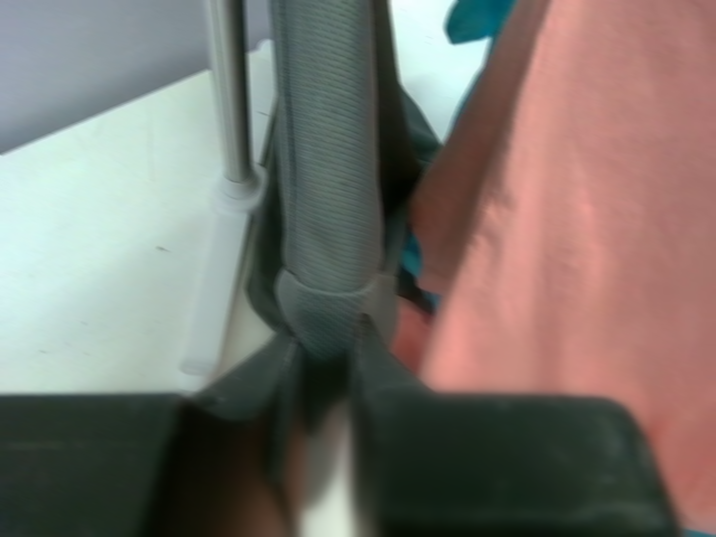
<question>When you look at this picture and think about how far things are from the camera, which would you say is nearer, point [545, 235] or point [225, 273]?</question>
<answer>point [545, 235]</answer>
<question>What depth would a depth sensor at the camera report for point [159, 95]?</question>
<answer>~461mm</answer>
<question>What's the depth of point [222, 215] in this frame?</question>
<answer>~399mm</answer>
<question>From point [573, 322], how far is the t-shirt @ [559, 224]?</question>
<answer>~57mm</answer>
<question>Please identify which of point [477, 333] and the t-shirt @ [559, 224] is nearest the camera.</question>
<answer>the t-shirt @ [559, 224]</answer>
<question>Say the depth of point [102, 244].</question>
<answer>~396mm</answer>
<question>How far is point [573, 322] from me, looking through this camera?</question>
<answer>~243mm</answer>
